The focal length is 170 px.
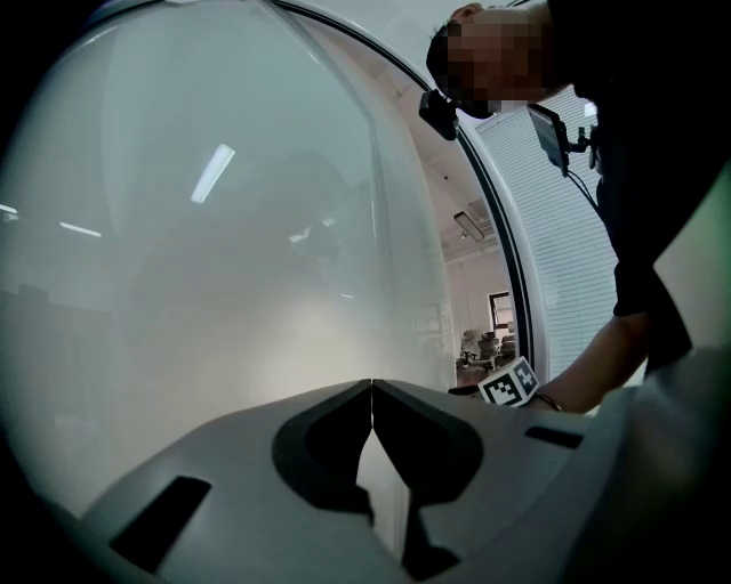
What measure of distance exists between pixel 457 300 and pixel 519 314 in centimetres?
445.8

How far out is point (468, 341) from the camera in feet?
12.624

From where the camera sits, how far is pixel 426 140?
7.289ft

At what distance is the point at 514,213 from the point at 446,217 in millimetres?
4058

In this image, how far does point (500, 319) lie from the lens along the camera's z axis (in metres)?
3.602

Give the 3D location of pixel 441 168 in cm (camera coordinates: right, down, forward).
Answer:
(137.1, -234.6, 267.3)

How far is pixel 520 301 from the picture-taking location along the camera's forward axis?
1.248ft

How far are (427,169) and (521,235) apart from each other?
323.1cm

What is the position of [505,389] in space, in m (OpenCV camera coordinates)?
(0.233, 0.164, 0.224)

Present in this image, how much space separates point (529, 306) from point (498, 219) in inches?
10.73

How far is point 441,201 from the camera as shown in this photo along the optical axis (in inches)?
132.74

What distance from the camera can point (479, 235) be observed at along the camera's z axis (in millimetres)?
3203

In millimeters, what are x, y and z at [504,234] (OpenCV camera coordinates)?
(404, -175, 420)

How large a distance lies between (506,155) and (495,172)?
9.6 centimetres

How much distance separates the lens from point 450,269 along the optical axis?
4.645 m

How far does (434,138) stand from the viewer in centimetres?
216.4

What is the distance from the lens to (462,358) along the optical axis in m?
3.638
